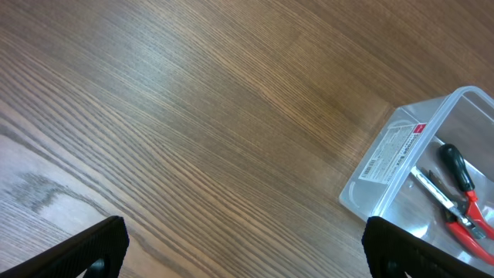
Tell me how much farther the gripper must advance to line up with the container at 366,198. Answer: Roughly 14.8 centimetres.
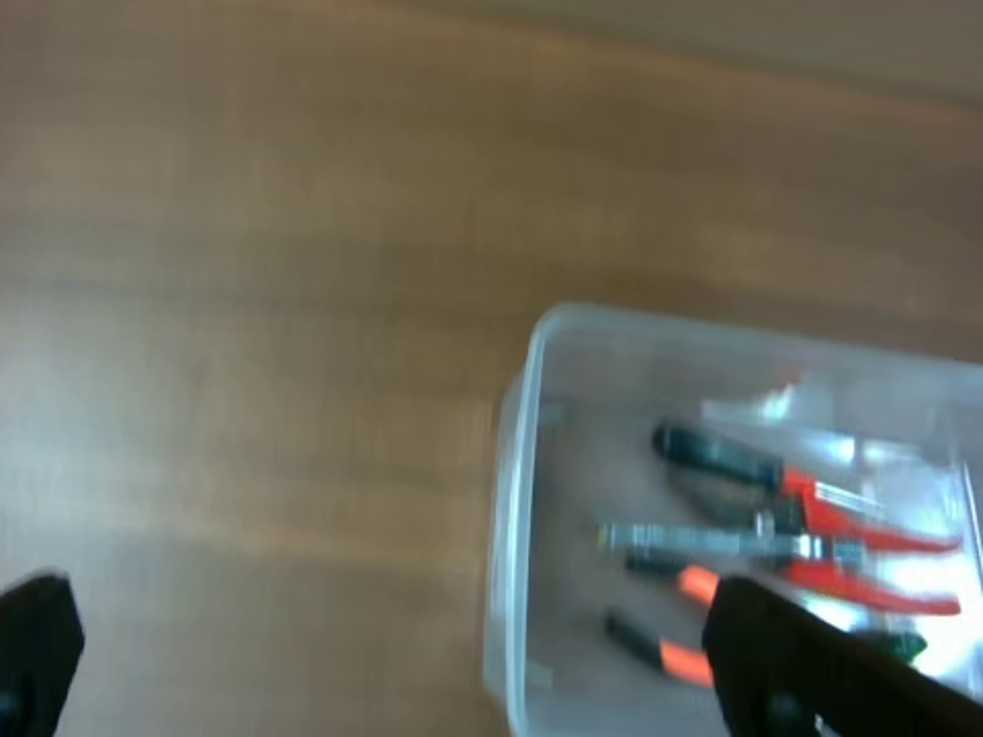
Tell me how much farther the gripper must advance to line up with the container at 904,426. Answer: Roughly 26.5 centimetres.
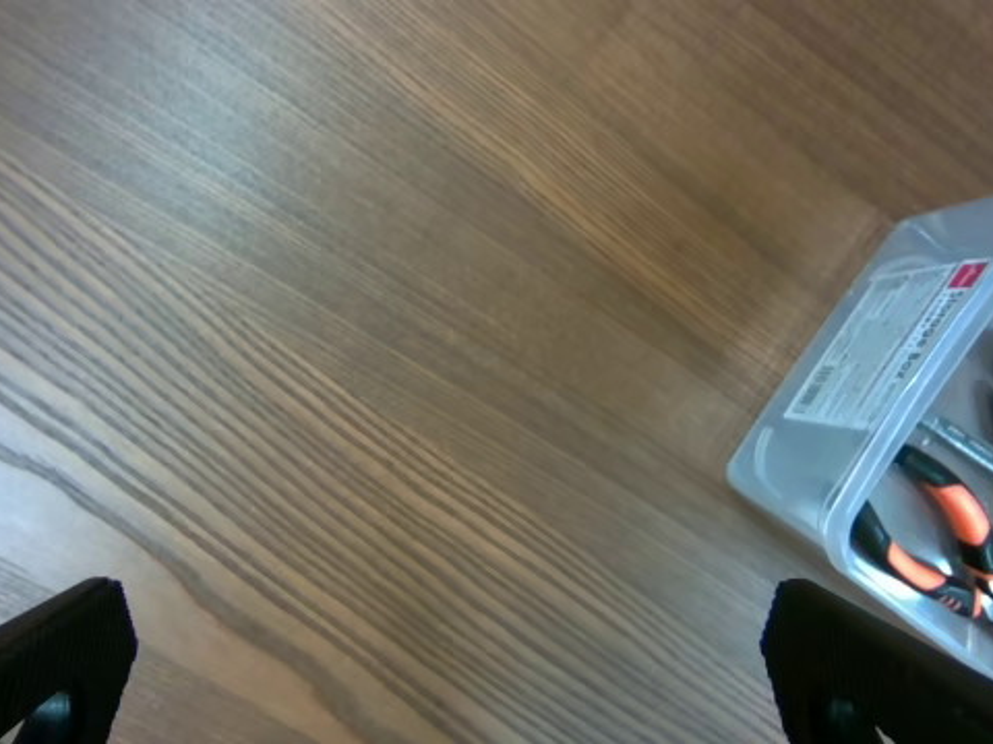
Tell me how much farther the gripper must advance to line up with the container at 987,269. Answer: Roughly 15.5 centimetres.
